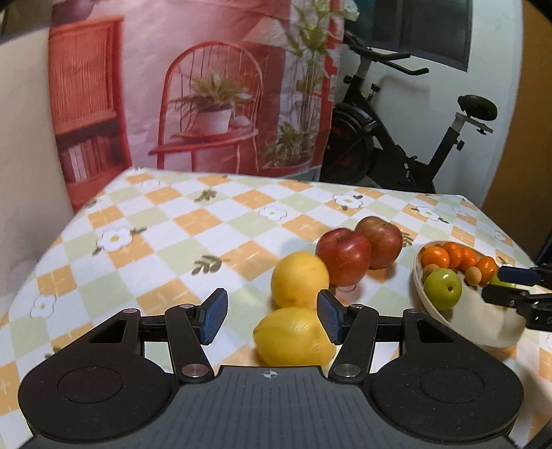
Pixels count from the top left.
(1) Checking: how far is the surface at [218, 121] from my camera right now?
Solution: 83.5 centimeters
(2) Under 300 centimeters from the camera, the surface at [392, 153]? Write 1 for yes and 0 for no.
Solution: 1
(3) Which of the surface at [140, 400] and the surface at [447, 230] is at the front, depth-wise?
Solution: the surface at [140, 400]
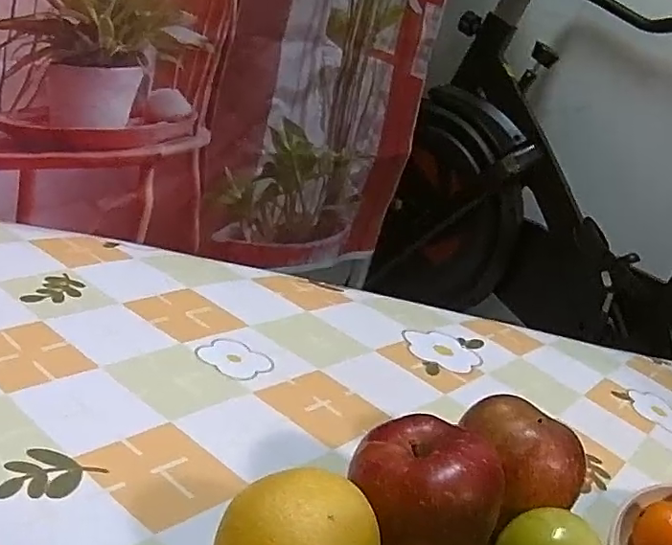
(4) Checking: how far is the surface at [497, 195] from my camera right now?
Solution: 139.9 centimeters
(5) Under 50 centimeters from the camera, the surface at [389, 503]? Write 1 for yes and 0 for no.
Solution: 1
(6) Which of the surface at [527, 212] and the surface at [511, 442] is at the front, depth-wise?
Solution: the surface at [511, 442]
